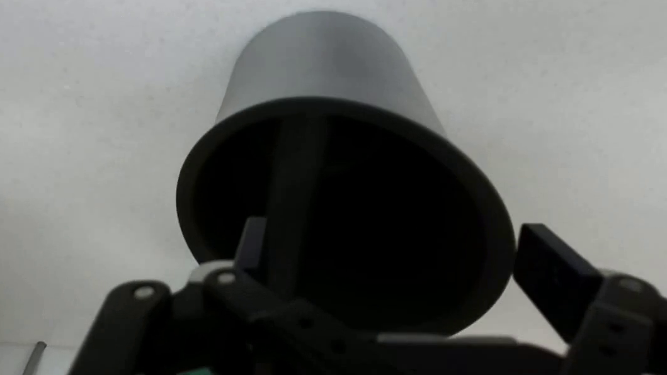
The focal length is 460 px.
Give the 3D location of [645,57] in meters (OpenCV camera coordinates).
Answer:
(0.237, -0.099, 0.365)

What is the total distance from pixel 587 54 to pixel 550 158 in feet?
0.320

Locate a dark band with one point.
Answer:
[297,189]

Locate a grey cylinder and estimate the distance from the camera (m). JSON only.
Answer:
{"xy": [330, 57], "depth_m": 0.244}

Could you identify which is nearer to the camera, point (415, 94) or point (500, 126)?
point (415, 94)

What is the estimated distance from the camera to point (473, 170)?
0.667ft

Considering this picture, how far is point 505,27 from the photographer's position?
0.343m

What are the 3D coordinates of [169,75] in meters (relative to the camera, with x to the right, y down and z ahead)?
(-0.127, -0.087, 0.350)

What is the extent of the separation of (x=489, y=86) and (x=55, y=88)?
34.1 cm

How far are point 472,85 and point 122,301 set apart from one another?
329 mm

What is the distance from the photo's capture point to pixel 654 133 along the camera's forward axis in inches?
16.18

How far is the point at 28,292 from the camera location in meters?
0.504

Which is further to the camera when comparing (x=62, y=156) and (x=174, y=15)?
(x=62, y=156)

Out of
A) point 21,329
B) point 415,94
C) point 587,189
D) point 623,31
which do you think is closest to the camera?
point 415,94

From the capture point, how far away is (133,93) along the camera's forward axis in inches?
14.08

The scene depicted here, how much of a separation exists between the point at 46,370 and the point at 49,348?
0.028 meters

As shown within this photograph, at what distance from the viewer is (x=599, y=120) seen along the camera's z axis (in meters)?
0.400

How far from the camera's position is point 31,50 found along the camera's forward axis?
0.330 meters

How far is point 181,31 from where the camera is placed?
0.329 meters
